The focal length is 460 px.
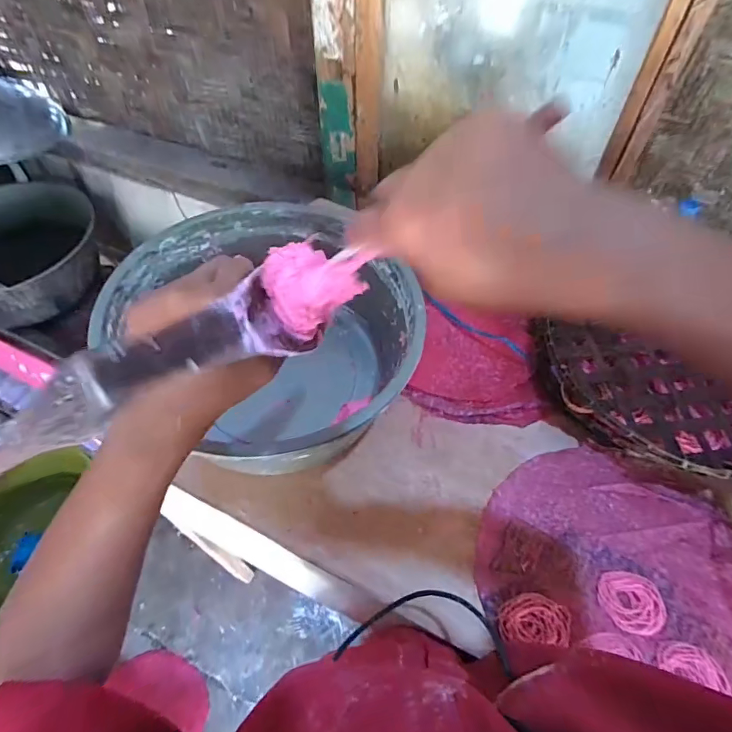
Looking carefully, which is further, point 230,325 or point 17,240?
point 17,240

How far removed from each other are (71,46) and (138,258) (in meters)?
1.038

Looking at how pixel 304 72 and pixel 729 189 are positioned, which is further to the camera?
pixel 304 72

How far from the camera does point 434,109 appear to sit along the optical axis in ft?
3.019

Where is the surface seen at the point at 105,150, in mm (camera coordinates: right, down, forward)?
(-782, -647, 1394)

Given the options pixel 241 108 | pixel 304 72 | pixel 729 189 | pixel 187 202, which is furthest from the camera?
pixel 187 202

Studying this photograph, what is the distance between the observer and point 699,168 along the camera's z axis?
0.824 m

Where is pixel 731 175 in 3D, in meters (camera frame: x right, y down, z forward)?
(0.635, -0.332, 0.807)

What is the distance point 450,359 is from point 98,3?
1.206 metres

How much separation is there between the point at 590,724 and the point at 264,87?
123.6 cm

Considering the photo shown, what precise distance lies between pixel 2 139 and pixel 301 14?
94.3 cm

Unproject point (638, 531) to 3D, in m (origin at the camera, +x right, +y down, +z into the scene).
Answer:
(0.361, 0.219, 0.616)

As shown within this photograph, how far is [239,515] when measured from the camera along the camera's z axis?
632 millimetres

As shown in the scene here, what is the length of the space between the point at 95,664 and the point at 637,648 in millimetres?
557

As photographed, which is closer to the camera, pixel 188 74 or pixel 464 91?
pixel 464 91

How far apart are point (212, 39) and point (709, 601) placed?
1366 mm

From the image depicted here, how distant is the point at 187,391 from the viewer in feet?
1.000

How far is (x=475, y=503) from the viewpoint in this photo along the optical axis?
0.638 m

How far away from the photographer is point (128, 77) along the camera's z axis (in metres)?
1.248

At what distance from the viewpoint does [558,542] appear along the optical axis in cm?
61.1

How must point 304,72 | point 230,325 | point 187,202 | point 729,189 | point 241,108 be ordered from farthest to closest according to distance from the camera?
1. point 187,202
2. point 241,108
3. point 304,72
4. point 729,189
5. point 230,325

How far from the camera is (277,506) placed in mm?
644

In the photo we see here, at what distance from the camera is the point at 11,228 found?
132.9 centimetres
